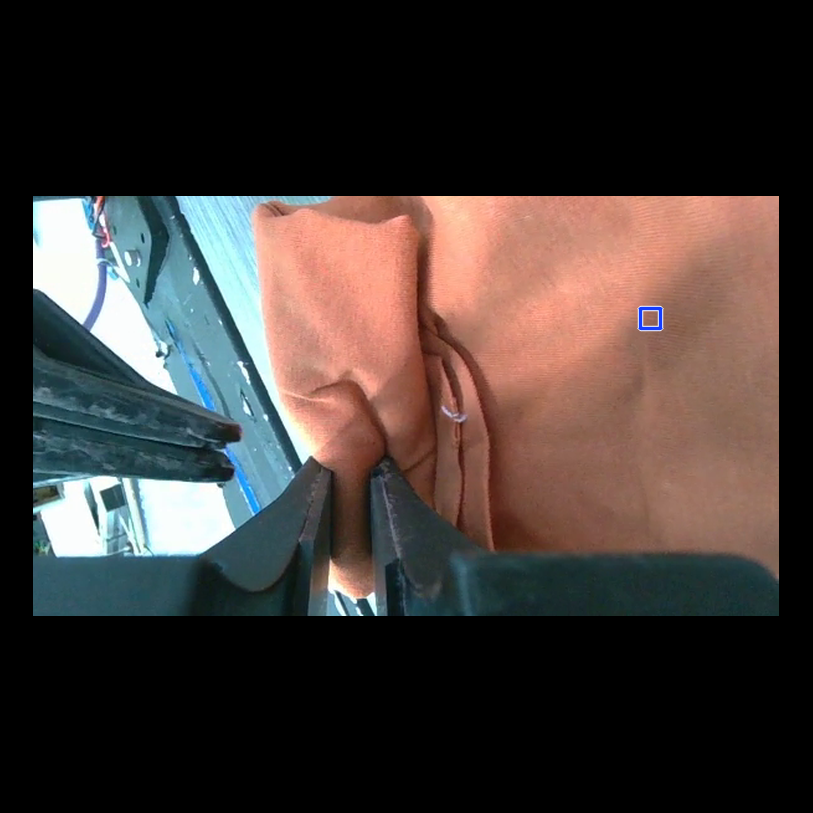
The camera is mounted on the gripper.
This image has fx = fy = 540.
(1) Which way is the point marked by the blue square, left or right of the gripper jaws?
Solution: The side of the gripper that the point marked by the blue square is on is the right.
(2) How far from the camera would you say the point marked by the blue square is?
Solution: From the viewpoint of this photo, the point marked by the blue square is 3.4 inches away.
